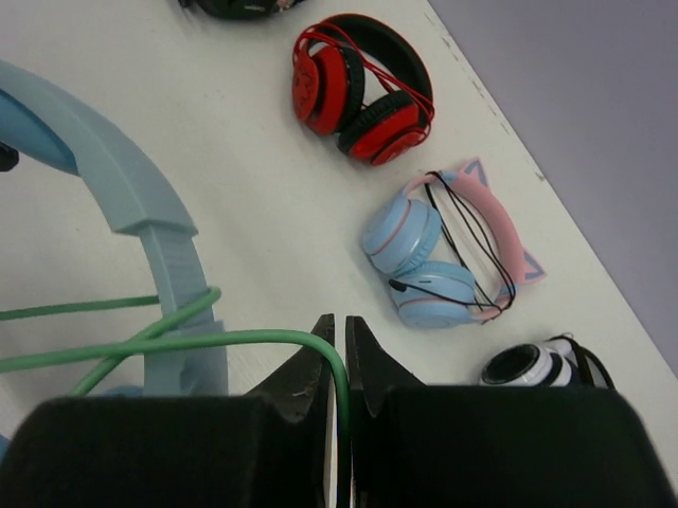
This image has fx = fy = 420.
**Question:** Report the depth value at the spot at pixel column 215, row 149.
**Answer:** Around 42.0 cm.

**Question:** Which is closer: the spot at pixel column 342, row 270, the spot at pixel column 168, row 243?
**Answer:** The spot at pixel column 168, row 243.

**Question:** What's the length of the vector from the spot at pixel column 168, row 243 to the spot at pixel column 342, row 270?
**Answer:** Around 32.9 cm.

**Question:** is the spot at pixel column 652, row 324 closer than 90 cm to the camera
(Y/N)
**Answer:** Y.

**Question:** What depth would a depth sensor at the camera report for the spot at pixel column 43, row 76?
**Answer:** Around 37.6 cm.

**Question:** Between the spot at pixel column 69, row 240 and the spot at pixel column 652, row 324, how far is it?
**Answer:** Around 72.0 cm.

